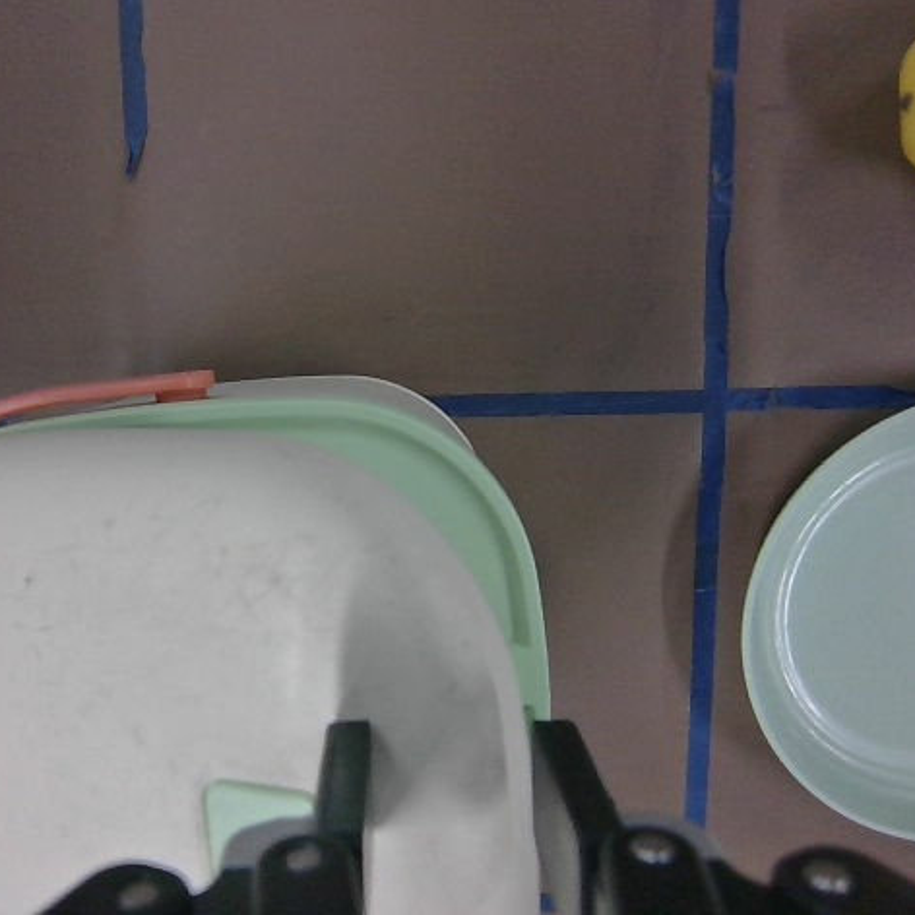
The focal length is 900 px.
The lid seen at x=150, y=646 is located 7.2 centimeters from the end effector's fingertips.
